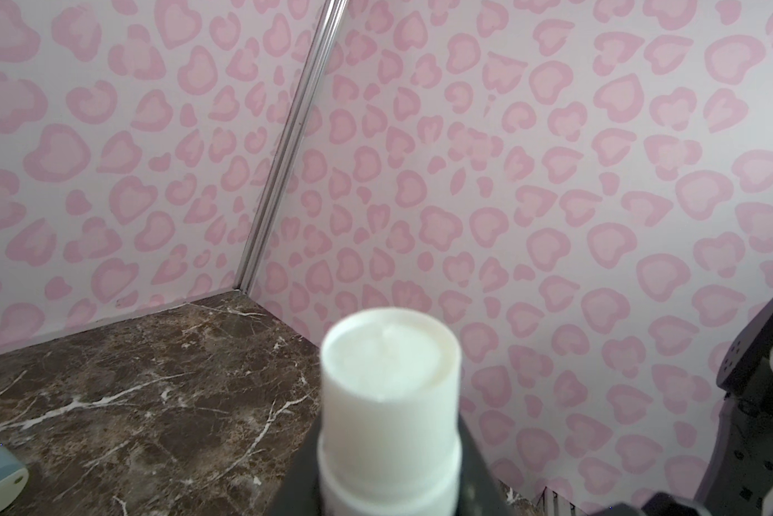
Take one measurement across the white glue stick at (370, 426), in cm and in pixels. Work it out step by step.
True size ~ 2.2 cm
Edge pixels: (322, 426), (457, 426)
Size in the image = 457 - 322 = 135 px
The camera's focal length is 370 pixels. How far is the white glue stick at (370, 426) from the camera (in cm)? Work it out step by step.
Depth = focal length * true size / size in the image = 370 * 2.2 / 135 = 6.0 cm
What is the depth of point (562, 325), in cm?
65.6
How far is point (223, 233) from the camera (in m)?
0.789
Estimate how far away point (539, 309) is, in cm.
67.1
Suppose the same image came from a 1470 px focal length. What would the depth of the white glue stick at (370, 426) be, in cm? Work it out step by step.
Depth = focal length * true size / size in the image = 1470 * 2.2 / 135 = 24.0 cm
